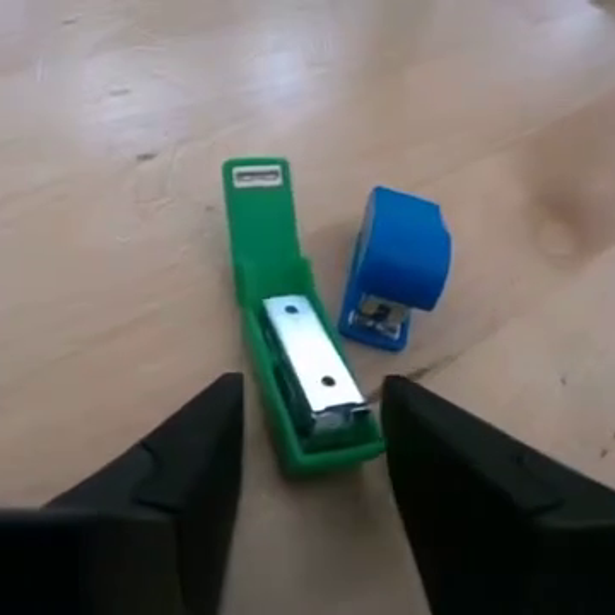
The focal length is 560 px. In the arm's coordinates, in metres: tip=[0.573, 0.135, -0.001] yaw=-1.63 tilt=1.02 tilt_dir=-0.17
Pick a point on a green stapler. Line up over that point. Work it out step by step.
Green stapler: pixel (296, 349)
Where the gripper would land: (320, 402)
Gap right in the picture ≈ -0.006 m
Gap up in the picture ≈ 0.008 m
Picture right, in the arm's axes = (cos(yaw), sin(yaw)) = (cos(-1.63), sin(-1.63)) = (-0.059, -0.998)
Picture up, in the arm's axes = (-sin(yaw), cos(yaw)) = (0.998, -0.059)
Move = gap right * picture right + gap up * picture up = -0.006 * (-0.059, -0.998) + 0.008 * (0.998, -0.059) = (0.008, 0.006) m
New position = tip + move = (0.573, 0.135) + (0.008, 0.006) = (0.581, 0.141) m
Distance to move = sqrt(0.008^2 + 0.006^2) = 0.010 m
Lined up before moving (within 0.02 m)? 0.010 < 0.02, so yes
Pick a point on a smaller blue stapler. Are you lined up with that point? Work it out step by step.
Smaller blue stapler: pixel (395, 272)
Where the gripper would land: (320, 402)
Gap right in the picture ≈ 0.014 m
Gap up in the picture ≈ 0.023 m
Picture right, in the arm's axes = (cos(yaw), sin(yaw)) = (cos(-1.63), sin(-1.63)) = (-0.059, -0.998)
Picture up, in the arm's axes = (-sin(yaw), cos(yaw)) = (0.998, -0.059)
Move = gap right * picture right + gap up * picture up = 0.014 * (-0.059, -0.998) + 0.023 * (0.998, -0.059) = (0.022, -0.015) m
New position = tip + move = (0.573, 0.135) + (0.022, -0.015) = (0.595, 0.120) m
Distance to move = sqrt(0.022^2 + (-0.015)^2) = 0.027 m
Lined up (within 0.02 m)? 0.027 >= 0.02, so no
